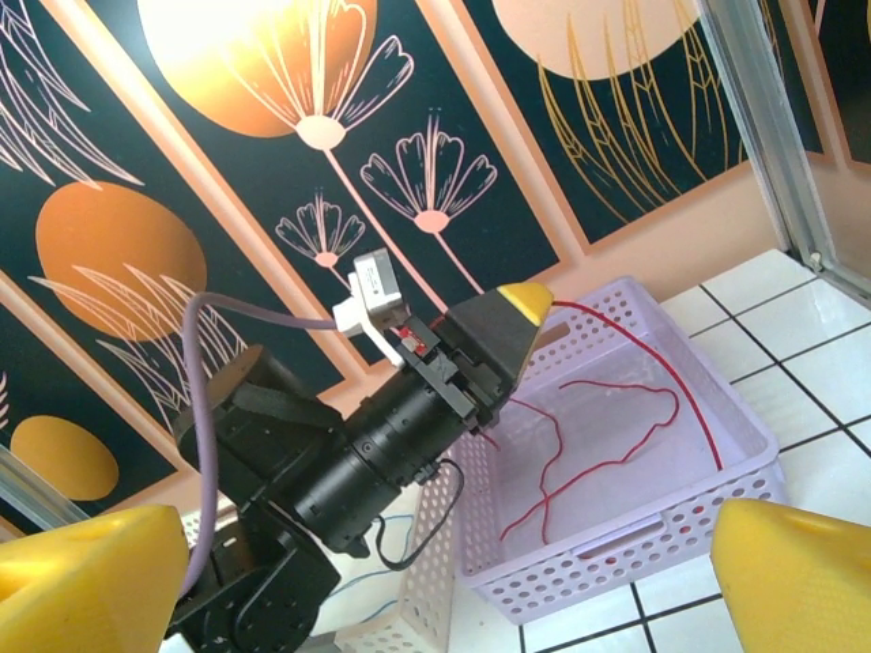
(1) How far across, left or right, is the lilac plastic basket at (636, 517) from the jaws, in cm?
Solution: 13.9 to the right
(2) find the forward offset of the lilac plastic basket from the fingertips along the tool axis
(Unit: cm) Leave out the unit.
Solution: 21.3
